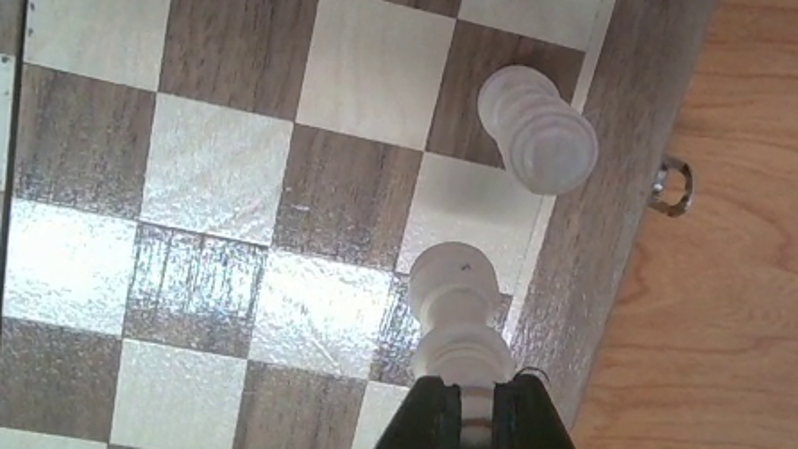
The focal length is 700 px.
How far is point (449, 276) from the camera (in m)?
0.128
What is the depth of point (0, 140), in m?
0.151
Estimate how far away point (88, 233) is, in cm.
15.9
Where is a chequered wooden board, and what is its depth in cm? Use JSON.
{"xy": [276, 8], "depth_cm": 14.9}
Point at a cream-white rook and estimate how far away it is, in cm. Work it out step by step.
Position in the image: (546, 138)
Endpoints: (503, 160), (564, 102)
Apparent size = √((564 − 503)² + (160 − 102)²) = 84 px
Physical size ≈ 1.4 cm
Depth = focal length × physical size / apparent size = 700 × 1.4 / 84 = 11.7 cm
